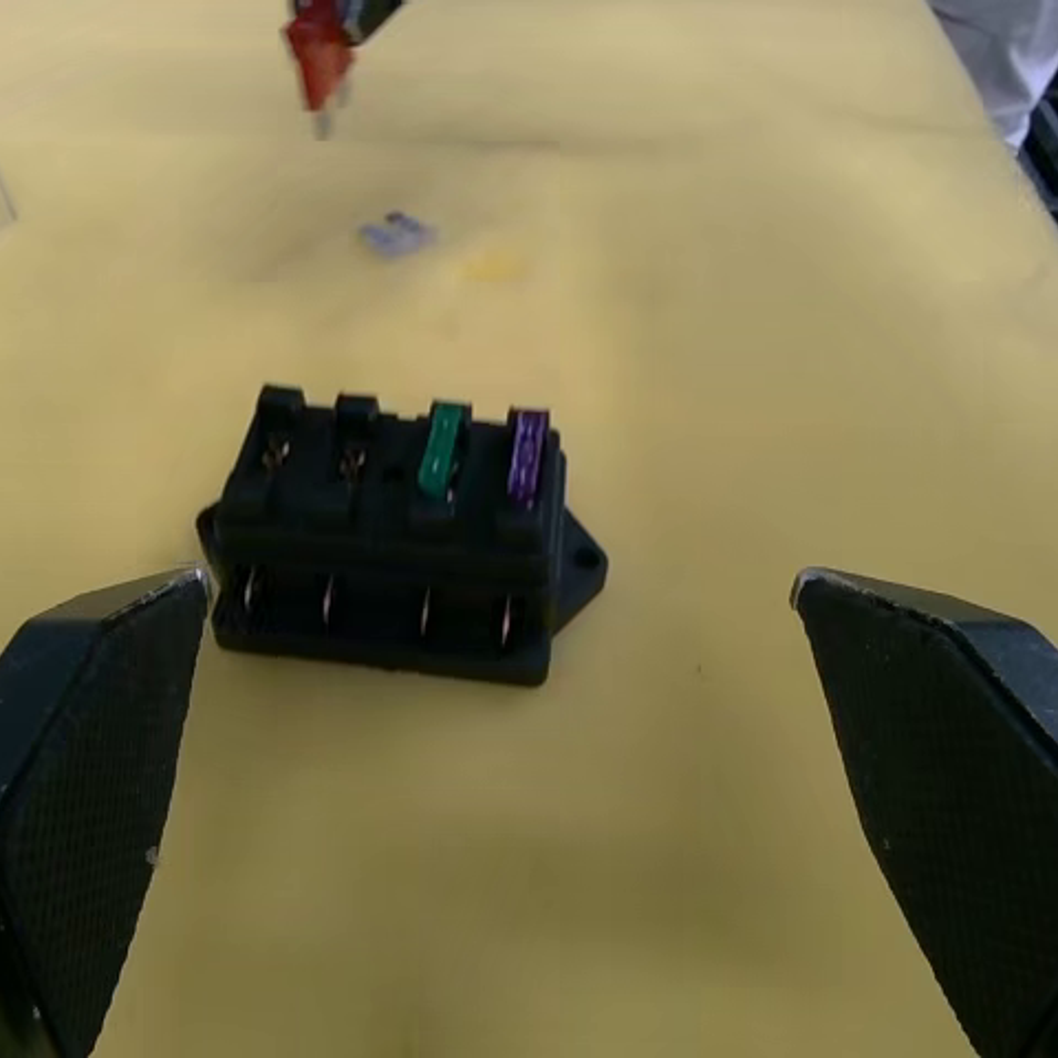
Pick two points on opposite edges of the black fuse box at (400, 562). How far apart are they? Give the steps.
Actual size ≈ 4.5 cm
Opposite edges: (390, 667), (415, 419)
Size in the image = √((415 - 390)² + (667 - 419)²) = 249 px
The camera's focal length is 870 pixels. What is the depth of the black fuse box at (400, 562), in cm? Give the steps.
Distance from the camera = focal length × actual size / size in the image = 870 × 4.5 / 249 = 15.7 cm
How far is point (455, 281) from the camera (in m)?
0.232
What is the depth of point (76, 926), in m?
0.067
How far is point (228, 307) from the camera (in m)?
0.225
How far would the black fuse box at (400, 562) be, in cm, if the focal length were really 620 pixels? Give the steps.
Distance from the camera = focal length × actual size / size in the image = 620 × 4.5 / 249 = 11.2 cm
